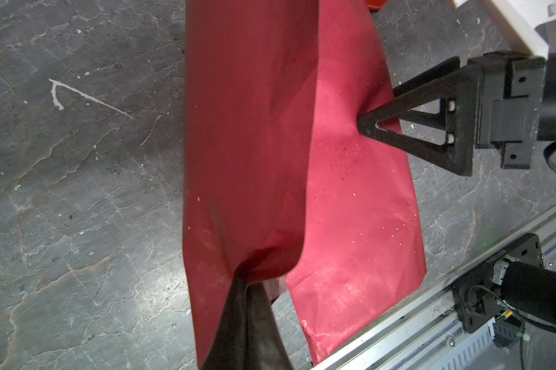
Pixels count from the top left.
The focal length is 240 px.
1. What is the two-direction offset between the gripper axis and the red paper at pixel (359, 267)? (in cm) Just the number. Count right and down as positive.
(9.4, 7.5)
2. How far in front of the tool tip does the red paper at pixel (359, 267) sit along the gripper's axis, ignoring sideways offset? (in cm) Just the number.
7.3
